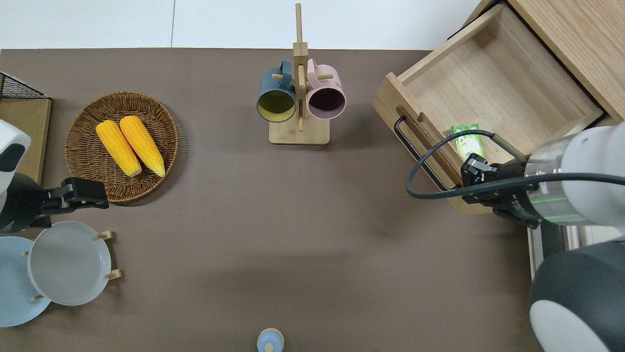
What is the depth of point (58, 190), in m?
0.43
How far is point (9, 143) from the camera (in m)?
0.34
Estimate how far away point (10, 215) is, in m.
0.37
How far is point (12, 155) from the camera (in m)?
0.34
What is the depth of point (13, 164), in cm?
35.0
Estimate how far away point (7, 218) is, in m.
0.37
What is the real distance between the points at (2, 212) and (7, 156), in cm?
6.7
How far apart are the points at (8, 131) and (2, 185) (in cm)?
5.5
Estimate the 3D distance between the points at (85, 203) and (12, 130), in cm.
14.8
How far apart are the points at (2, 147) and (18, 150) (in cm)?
1.4
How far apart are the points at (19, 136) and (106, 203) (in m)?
0.18
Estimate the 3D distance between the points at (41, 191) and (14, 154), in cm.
7.7
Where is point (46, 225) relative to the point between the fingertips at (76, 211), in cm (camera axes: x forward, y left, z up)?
-1.3, 3.7, -1.9
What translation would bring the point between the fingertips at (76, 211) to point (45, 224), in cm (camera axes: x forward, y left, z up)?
-1.4, 3.8, -1.8
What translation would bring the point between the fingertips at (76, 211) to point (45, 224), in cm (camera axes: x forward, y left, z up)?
-1.4, 3.8, -1.8
